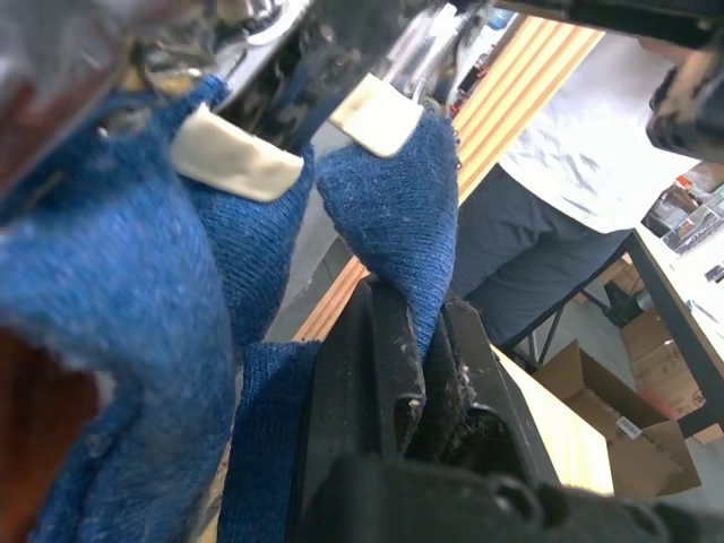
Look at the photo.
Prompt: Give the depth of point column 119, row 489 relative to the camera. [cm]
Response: It's 6.4 centimetres away.

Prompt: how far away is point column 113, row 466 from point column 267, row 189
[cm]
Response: My estimate is 4.5 centimetres.

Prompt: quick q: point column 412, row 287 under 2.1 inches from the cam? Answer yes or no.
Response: no

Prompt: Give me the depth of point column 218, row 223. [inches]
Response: 2.7 inches or so.

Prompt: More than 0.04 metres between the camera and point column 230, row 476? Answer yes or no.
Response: yes

